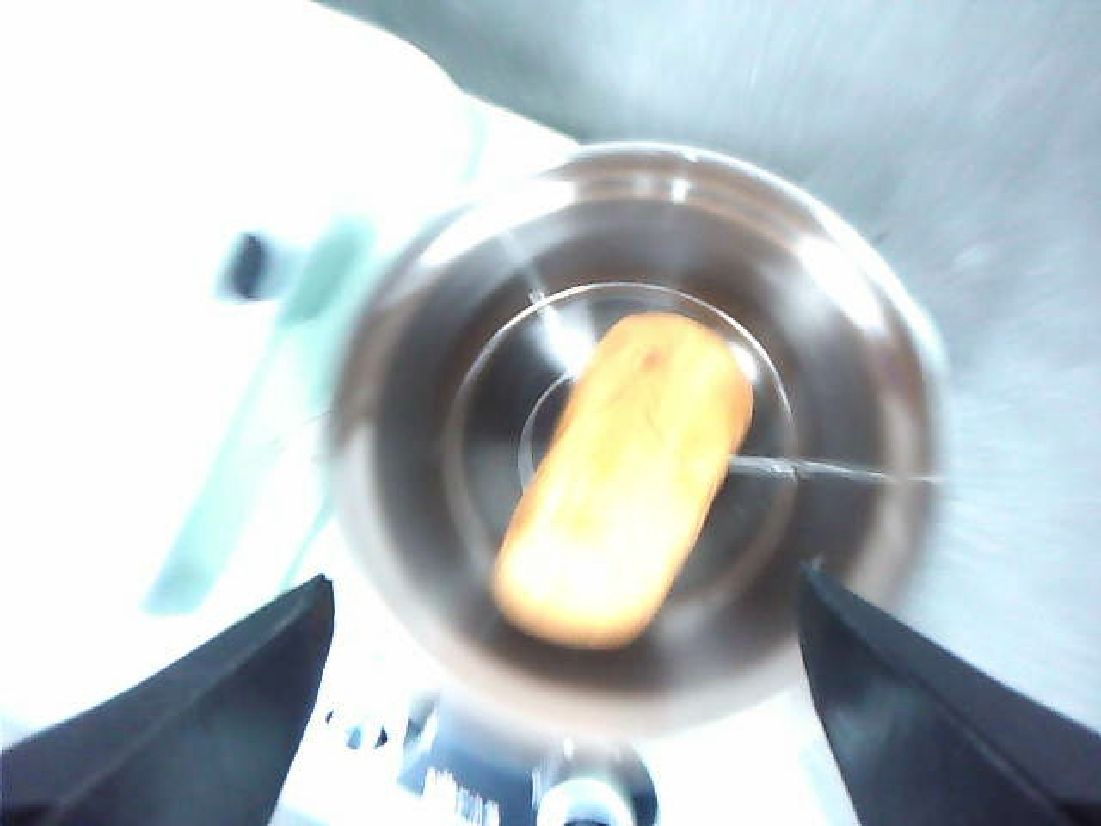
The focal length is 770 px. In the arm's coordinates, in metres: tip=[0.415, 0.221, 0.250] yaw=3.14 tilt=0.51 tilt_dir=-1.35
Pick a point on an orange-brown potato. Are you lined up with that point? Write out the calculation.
Orange-brown potato: pixel (627, 475)
Where the gripper would land: (601, 562)
Gap right in the image ≈ 0.006 m
Gap up in the image ≈ 0.022 m
Image right, in the arm's axes = (cos(yaw), sin(yaw)) = (cos(3.14), sin(3.14)) = (-1.000, 0.002)
Image up, in the arm's axes = (-sin(yaw), cos(yaw)) = (-0.002, -1.000)
Move = gap right * image right + gap up * image up = 0.006 * (-1.000, 0.002) + 0.022 * (-0.002, -1.000) = (-0.006, -0.022) m
Goal = tip + move = (0.415, 0.221) + (-0.006, -0.022) = (0.409, 0.199) m
Length of the move = sqrt((-0.006)^2 + (-0.022)^2) = 0.023 m
Lined up (within 0.02 m)? 0.023 >= 0.02, so no
